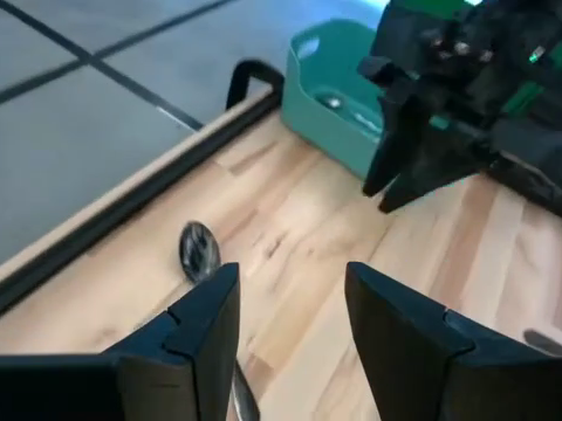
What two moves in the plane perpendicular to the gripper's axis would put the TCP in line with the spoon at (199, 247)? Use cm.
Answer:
7 to the left and 11 down
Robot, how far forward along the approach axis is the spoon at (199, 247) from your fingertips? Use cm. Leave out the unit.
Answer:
26
